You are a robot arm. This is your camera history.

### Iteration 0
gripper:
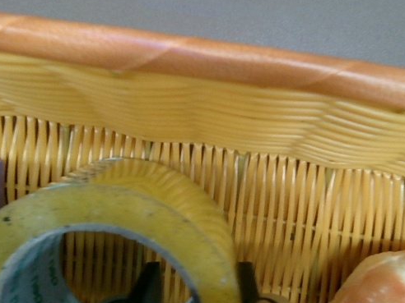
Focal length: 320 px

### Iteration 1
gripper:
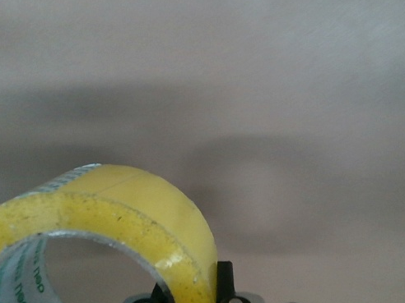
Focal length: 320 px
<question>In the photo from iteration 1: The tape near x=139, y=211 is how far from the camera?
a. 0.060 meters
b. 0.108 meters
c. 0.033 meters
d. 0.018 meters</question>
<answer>b</answer>
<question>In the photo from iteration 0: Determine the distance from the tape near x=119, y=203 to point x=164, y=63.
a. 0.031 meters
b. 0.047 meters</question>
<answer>b</answer>
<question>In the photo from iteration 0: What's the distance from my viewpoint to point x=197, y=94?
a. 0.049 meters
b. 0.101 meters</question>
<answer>b</answer>
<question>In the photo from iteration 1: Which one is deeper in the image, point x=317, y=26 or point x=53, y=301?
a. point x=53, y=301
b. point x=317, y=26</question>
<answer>b</answer>
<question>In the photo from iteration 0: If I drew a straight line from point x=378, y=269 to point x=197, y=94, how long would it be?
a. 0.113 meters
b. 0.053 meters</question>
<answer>a</answer>
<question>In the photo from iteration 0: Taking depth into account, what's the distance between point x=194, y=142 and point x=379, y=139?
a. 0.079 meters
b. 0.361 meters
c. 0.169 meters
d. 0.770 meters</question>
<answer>a</answer>
